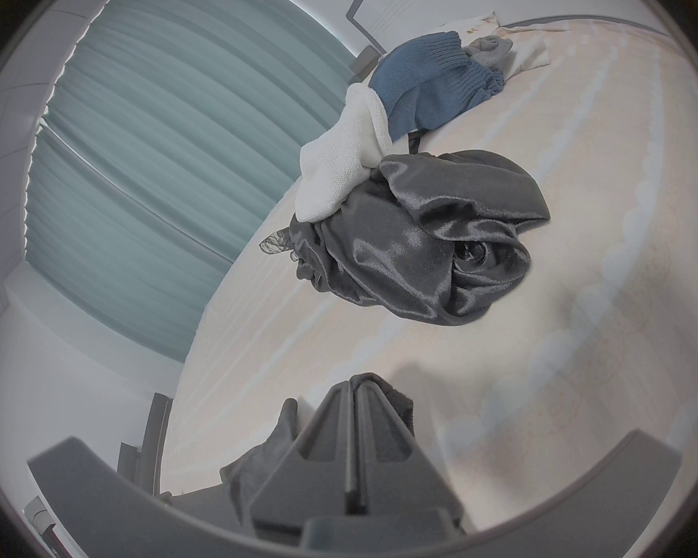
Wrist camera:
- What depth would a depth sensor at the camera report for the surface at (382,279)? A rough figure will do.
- Around 0.13 m
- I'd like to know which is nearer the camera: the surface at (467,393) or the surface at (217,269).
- The surface at (467,393)
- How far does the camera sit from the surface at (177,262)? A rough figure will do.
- Around 1.35 m
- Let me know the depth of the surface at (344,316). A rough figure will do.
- Around 0.18 m
